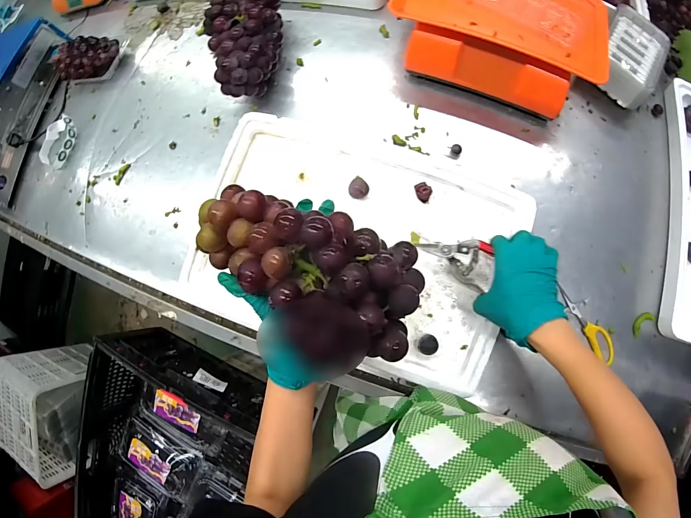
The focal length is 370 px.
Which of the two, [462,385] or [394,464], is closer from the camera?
[394,464]

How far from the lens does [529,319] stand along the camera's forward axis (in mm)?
317

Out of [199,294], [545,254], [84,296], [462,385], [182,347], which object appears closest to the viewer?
[545,254]

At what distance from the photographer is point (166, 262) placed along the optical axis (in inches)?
21.65

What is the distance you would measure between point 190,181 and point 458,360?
1.588 ft

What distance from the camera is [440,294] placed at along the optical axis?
0.466 m

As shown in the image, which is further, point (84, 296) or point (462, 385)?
point (84, 296)

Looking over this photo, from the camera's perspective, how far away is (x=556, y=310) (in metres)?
0.321

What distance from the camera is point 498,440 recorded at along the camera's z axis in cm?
20.6

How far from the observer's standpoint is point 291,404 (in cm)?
35.4

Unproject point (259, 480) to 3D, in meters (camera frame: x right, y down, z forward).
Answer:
(-0.092, 0.225, 0.326)

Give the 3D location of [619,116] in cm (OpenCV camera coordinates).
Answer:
(47.0, -26.9, 48.7)

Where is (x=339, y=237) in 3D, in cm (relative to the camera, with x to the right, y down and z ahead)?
(-0.5, -1.9, 32.4)

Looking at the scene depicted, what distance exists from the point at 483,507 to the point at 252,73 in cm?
55.6

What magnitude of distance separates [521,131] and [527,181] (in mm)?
82

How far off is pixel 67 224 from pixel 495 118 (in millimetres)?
805

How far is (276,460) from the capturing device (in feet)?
1.100

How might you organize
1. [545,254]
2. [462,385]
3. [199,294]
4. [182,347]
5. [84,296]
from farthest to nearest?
1. [84,296]
2. [182,347]
3. [199,294]
4. [462,385]
5. [545,254]

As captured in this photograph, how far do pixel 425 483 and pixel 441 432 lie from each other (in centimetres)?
4.3

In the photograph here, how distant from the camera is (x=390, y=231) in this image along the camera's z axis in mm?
486

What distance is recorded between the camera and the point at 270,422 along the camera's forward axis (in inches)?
14.00

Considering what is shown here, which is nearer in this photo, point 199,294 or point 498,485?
point 498,485

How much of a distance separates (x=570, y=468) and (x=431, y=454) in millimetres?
97
